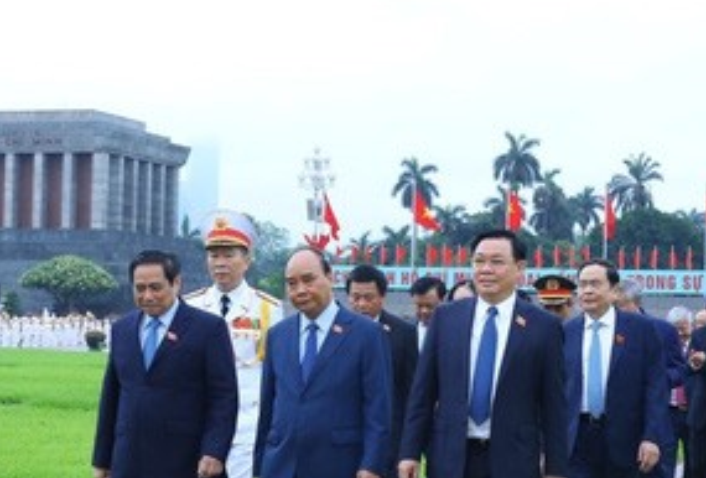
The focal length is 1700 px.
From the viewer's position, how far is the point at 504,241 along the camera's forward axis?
22.7 ft

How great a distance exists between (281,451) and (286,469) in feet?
0.24

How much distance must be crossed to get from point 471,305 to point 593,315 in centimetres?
225

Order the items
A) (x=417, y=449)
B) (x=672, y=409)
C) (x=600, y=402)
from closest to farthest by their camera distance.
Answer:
(x=417, y=449) < (x=600, y=402) < (x=672, y=409)

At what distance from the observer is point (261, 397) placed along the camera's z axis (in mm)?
7113

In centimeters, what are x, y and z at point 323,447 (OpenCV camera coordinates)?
(-12, 83, 681)

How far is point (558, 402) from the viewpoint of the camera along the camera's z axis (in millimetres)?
6801

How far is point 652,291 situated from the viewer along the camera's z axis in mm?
76316

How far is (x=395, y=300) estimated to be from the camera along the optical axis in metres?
79.8

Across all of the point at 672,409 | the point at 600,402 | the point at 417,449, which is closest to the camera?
the point at 417,449

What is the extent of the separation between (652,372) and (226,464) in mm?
2767

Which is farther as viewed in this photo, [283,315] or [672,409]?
[672,409]

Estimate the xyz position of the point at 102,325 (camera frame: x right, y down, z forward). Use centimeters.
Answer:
(-855, 297, 5778)

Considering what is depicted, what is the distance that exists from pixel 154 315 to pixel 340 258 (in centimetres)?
7246

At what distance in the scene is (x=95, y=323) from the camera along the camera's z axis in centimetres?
5746

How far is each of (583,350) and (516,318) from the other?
2.18 meters

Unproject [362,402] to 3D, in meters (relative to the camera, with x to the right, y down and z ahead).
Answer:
(0.04, 0.67, 6.95)

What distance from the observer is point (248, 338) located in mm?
7705

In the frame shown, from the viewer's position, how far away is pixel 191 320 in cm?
694

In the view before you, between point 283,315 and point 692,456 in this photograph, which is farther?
point 692,456

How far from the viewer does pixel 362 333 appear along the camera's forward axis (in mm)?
6983

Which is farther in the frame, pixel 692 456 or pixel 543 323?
pixel 692 456

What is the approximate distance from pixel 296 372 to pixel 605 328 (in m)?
2.47
